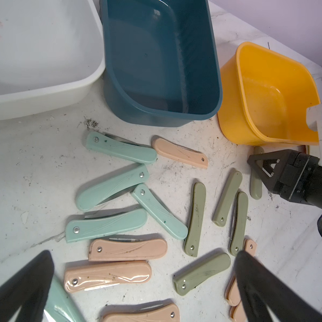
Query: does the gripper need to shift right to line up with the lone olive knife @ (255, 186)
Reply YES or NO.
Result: YES
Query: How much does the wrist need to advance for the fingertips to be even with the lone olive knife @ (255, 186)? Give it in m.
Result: 0.216
